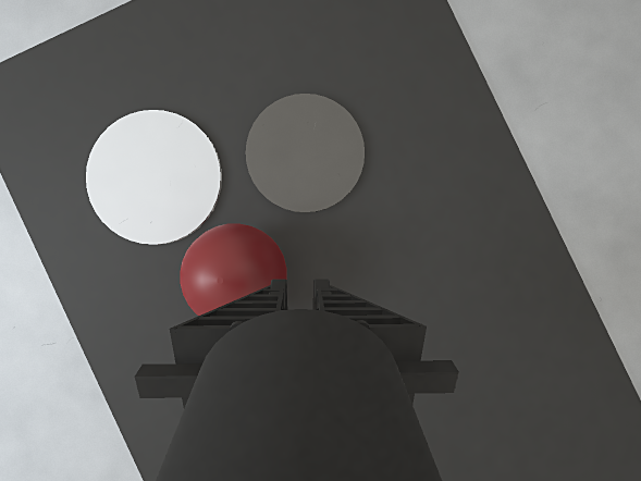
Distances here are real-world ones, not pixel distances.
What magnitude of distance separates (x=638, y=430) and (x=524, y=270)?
147mm

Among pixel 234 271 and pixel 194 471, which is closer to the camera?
pixel 194 471

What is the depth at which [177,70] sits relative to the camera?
9.36 inches

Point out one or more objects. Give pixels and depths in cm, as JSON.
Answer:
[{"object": "ball", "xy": [229, 266], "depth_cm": 17.1}, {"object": "coaster", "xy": [153, 177], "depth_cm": 23.2}]

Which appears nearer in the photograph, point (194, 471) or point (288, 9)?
point (194, 471)

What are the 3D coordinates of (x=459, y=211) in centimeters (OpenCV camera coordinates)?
(10.5, -2.2, 24.1)

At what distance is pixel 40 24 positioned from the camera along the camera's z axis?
0.238 meters

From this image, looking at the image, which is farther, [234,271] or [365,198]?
[365,198]

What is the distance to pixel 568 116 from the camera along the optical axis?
245 millimetres

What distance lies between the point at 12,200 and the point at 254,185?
0.612 feet

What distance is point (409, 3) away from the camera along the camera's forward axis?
24.2 cm

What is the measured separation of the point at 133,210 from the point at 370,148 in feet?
0.606

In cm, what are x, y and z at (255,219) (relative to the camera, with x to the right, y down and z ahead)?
(-5.0, -1.6, 23.8)

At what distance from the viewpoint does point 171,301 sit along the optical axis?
23.5cm

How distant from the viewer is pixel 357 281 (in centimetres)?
23.9

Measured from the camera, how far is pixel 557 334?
24.1 centimetres

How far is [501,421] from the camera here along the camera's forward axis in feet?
0.785

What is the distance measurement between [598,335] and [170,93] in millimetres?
373
